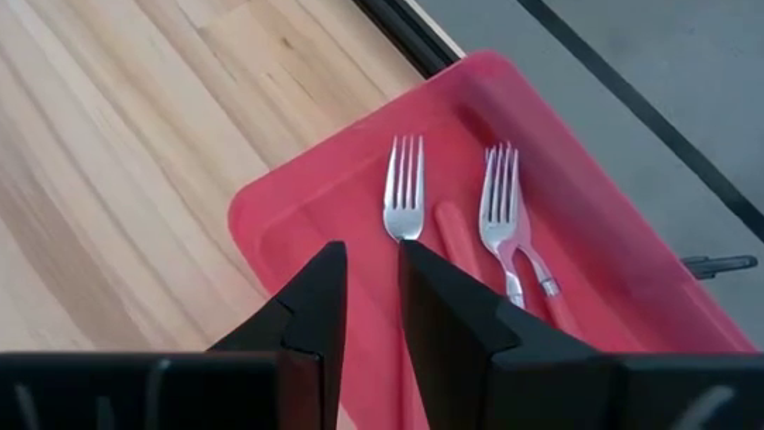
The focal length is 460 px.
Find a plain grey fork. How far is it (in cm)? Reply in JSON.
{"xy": [403, 188], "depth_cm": 29.7}
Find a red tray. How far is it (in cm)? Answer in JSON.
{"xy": [642, 305], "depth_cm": 27.4}
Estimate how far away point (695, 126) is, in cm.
138.5
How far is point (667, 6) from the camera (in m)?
1.53
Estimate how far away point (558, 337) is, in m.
0.06
